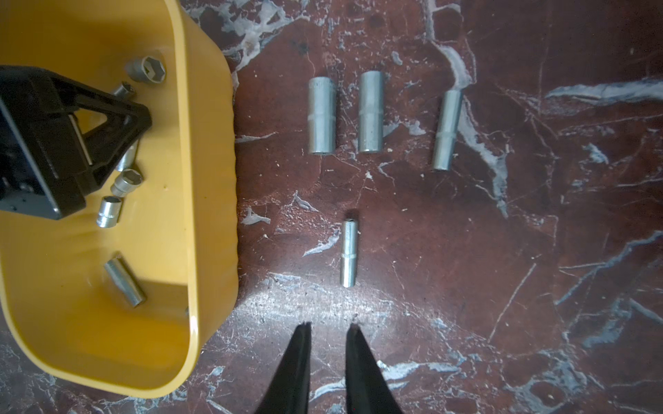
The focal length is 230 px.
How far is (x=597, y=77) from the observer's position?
14.0 cm

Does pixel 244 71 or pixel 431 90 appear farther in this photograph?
pixel 244 71

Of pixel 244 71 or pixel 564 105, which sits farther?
pixel 244 71

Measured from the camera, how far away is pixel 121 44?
0.622 feet

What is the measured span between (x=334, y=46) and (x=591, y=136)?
0.570 feet

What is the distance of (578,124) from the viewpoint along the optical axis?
0.14 meters

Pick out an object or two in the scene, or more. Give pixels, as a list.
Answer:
- tray wall [215, 179]

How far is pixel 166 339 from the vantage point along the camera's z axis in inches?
7.34

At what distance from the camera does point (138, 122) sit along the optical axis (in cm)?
18.4

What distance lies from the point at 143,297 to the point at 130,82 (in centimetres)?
18.0

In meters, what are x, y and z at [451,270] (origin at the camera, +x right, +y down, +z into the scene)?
(0.090, 0.045, 0.168)

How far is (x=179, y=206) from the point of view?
20.3 cm

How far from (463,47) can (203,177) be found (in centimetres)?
18.2

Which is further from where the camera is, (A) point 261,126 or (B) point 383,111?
(A) point 261,126

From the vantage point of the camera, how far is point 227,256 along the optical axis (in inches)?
6.73

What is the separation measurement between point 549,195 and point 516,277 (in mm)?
55

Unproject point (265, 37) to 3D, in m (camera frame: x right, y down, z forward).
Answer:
(-0.047, -0.119, 0.178)

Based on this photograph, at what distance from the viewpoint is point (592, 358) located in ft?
0.51
